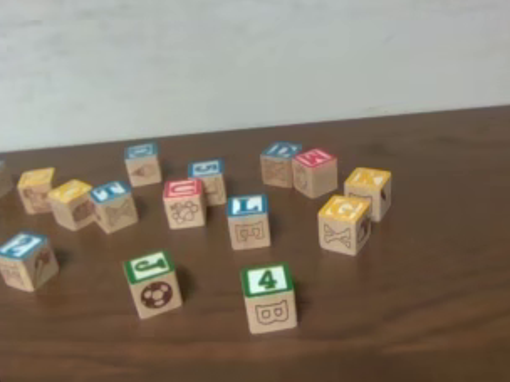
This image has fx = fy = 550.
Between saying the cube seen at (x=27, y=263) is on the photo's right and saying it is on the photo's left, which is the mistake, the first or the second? the first
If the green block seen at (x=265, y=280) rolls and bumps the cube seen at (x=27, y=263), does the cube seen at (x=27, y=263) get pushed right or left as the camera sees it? left
